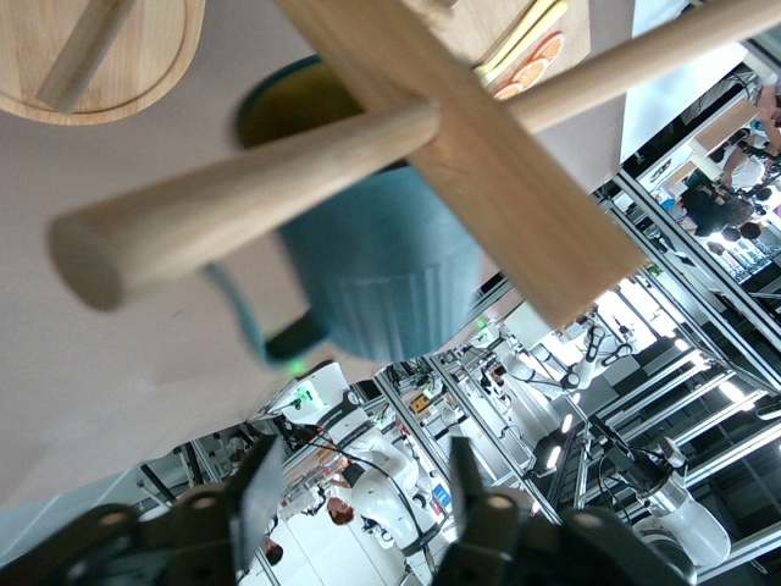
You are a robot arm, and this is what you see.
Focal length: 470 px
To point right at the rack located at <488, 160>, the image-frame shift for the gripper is up.
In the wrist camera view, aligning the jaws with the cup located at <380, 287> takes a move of 0.2 inches right and 2.6 inches up.
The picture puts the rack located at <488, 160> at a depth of 3.8 inches.
